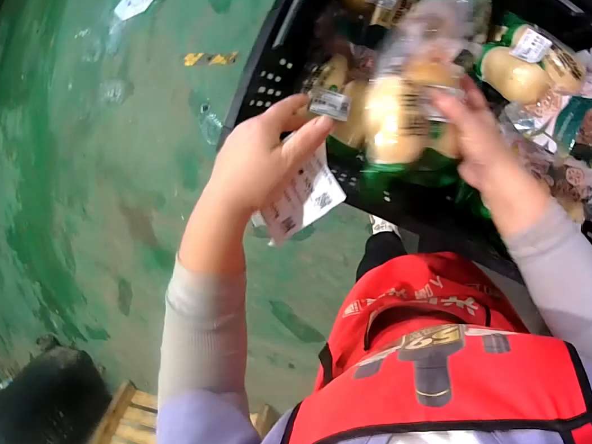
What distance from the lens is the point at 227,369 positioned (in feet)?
1.004

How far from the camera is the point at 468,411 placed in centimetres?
17.3

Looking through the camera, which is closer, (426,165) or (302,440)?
(302,440)

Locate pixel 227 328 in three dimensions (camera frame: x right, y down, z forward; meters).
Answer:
(-0.064, 0.094, 0.302)

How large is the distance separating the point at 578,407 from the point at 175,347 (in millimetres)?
328

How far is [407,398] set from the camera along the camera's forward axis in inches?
7.97

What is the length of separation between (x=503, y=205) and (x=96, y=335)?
2.131 metres

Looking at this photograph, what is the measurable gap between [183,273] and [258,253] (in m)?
1.058

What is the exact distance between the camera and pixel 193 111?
124.5 centimetres

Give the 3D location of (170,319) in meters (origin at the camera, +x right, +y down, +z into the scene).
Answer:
(-0.118, 0.086, 0.298)

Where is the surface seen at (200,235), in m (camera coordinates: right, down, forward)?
(-0.080, 0.010, 0.283)

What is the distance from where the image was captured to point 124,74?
1.253m

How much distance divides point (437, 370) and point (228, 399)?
7.71 inches

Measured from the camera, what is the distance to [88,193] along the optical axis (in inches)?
57.30

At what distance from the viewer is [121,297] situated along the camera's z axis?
1.594m

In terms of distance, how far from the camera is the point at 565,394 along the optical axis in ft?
0.497

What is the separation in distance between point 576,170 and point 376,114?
30.0cm

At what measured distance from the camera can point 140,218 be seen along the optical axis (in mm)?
1435

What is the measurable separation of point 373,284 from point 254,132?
0.519 m
